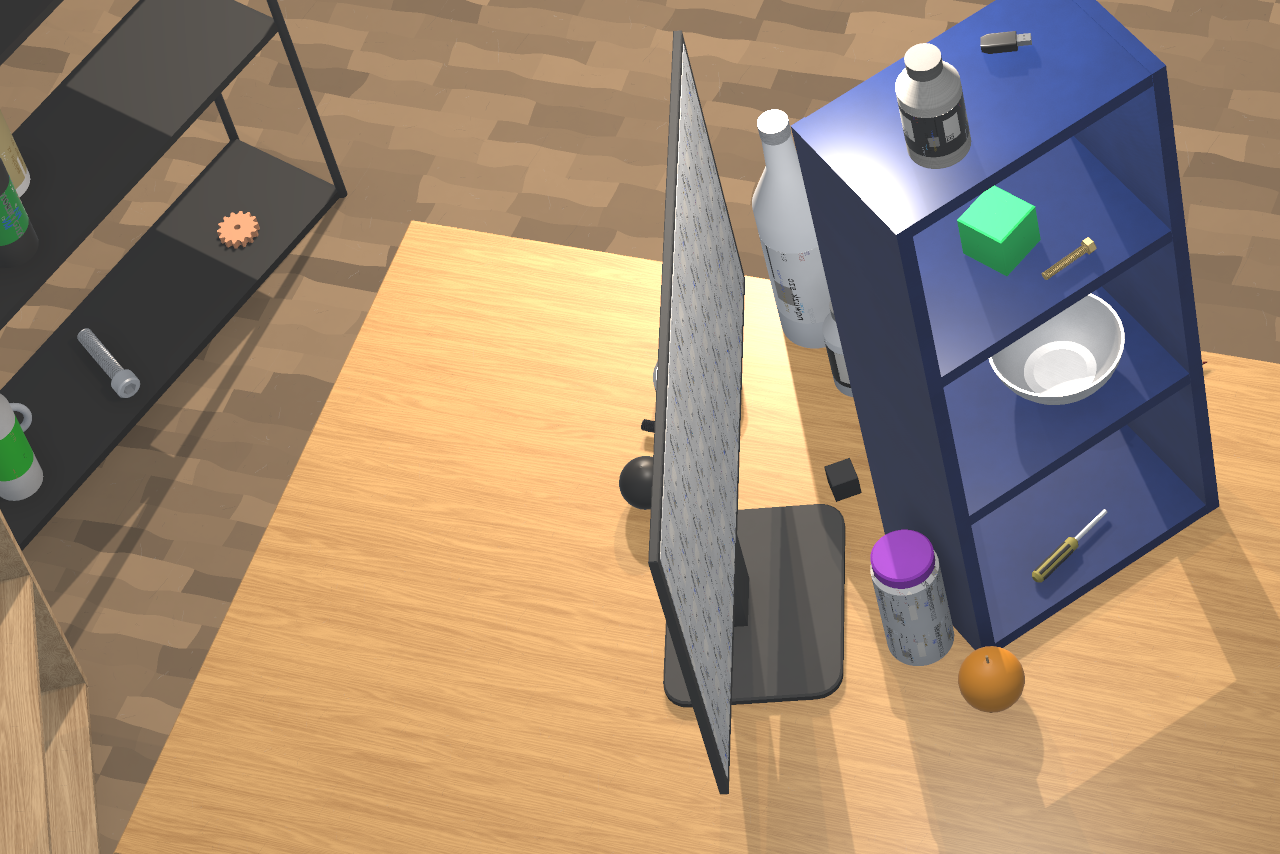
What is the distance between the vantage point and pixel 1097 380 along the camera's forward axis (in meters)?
3.77

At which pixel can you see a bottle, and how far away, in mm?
[789,236], 4045 mm

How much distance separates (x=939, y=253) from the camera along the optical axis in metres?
3.68

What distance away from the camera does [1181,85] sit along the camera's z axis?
16.876ft

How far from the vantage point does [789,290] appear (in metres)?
4.12

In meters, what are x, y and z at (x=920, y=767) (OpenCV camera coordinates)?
(0.257, 0.312, 3.870)

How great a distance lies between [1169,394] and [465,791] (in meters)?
0.75

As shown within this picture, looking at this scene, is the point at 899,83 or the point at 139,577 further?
the point at 139,577

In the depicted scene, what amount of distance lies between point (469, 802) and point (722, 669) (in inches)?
12.98

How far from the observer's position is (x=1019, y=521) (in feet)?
13.11

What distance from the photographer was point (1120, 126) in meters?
3.62

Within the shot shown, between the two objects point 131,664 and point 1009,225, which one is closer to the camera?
point 1009,225

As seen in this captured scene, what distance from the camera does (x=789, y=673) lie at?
394.6 cm

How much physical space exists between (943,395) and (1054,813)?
1.446ft

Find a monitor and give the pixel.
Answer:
(705, 550)

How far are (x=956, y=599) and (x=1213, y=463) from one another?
0.900 feet

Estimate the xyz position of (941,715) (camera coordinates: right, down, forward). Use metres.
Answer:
(0.278, 0.266, 3.900)

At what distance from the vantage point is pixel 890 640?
391.8cm

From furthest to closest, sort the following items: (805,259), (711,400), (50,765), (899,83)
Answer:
(50,765), (805,259), (711,400), (899,83)
